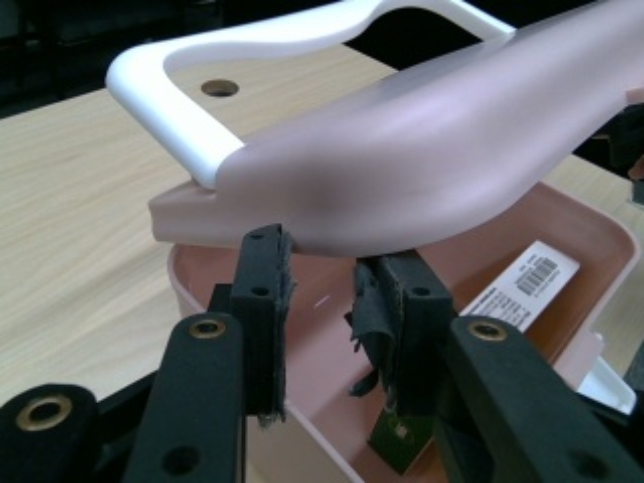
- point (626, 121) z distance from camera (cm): 27.5
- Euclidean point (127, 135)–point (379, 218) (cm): 45.4
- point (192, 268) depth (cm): 22.1
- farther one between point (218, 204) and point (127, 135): point (127, 135)
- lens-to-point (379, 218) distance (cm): 9.4
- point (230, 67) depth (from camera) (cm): 61.3
